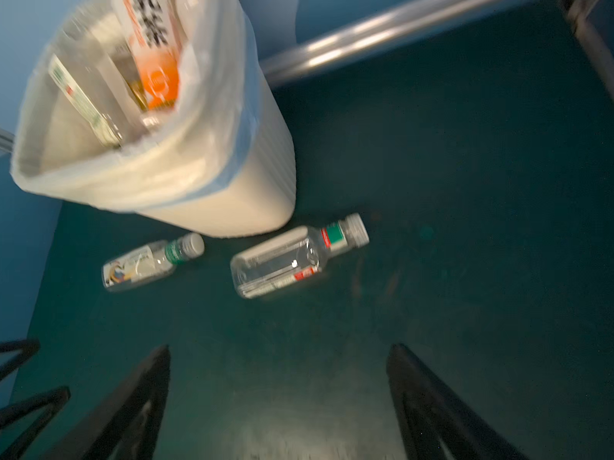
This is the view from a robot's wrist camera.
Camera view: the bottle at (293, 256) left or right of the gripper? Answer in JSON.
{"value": "right"}
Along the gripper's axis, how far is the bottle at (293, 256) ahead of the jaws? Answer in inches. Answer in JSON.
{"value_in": 9.3}
